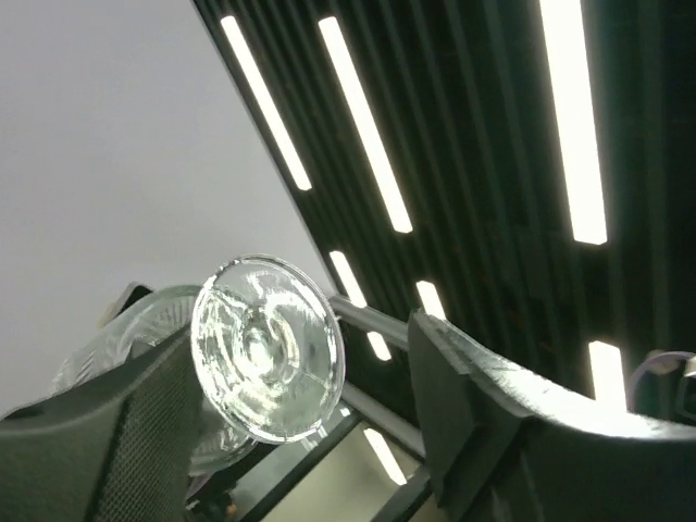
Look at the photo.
* **sensor-to-spot at pixel column 582, row 232 distance (m):** 1.8
* **range to the spot at pixel column 197, row 203 (m):** 0.7
* **the spot at pixel column 635, row 191/the spot at pixel column 380, row 175 closer to camera:** spot at pixel column 635, row 191
